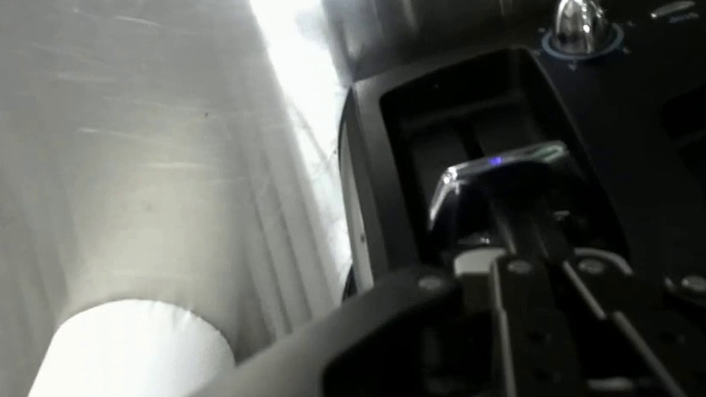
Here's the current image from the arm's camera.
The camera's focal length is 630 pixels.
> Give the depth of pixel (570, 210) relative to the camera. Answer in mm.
173 mm.
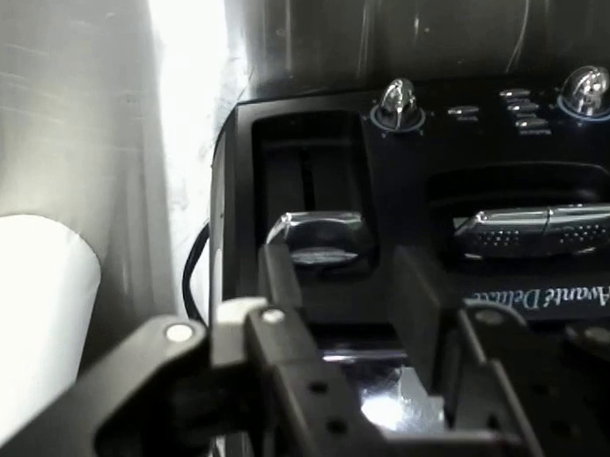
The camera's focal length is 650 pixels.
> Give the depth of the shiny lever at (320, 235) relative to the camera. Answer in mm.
281 mm.
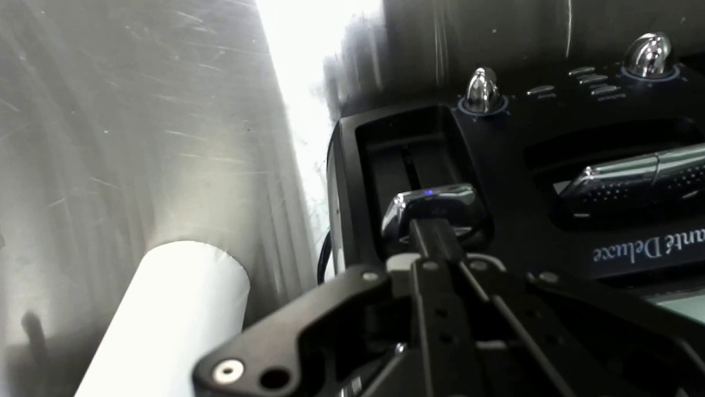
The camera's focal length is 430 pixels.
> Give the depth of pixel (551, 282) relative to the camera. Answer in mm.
118 mm.
